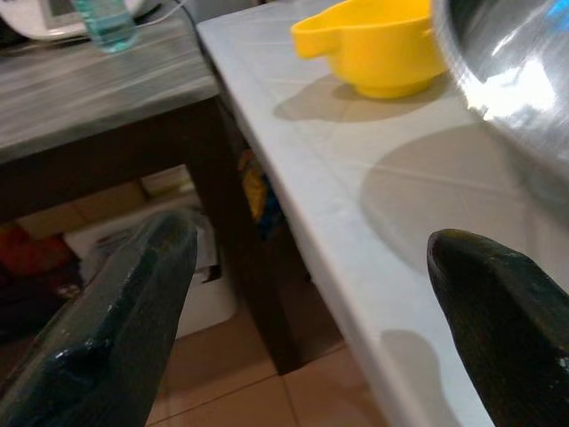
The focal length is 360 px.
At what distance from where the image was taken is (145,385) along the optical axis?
7.0 cm

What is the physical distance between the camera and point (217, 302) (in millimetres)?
909

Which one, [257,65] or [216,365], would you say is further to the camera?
[216,365]

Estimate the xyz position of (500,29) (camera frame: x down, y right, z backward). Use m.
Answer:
(-0.079, 0.093, -0.157)

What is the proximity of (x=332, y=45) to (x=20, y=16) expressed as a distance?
67.5 centimetres

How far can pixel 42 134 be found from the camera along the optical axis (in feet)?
1.157

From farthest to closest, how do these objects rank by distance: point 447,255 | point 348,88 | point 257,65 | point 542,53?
1. point 257,65
2. point 348,88
3. point 542,53
4. point 447,255

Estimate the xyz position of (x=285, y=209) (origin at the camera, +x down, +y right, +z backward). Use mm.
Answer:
(-2, -1, -218)

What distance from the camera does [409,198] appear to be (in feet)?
0.578

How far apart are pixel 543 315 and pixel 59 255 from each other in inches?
44.88

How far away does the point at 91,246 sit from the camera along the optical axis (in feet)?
3.039

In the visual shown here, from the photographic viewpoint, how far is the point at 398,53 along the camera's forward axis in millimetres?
225

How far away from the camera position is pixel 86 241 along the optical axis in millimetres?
929

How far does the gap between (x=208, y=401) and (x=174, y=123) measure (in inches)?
27.80

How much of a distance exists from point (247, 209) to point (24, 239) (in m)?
0.749

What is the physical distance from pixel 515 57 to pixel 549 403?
14.7cm

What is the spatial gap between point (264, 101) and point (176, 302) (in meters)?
0.251

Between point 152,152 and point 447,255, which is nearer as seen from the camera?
point 447,255

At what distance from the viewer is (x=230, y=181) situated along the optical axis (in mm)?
473

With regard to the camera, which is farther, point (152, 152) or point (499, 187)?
point (152, 152)

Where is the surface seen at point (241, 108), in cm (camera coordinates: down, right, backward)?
(-9.0, -4.0, -31.3)

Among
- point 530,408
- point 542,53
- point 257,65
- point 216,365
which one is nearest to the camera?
point 530,408

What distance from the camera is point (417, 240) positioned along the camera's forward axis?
0.507ft
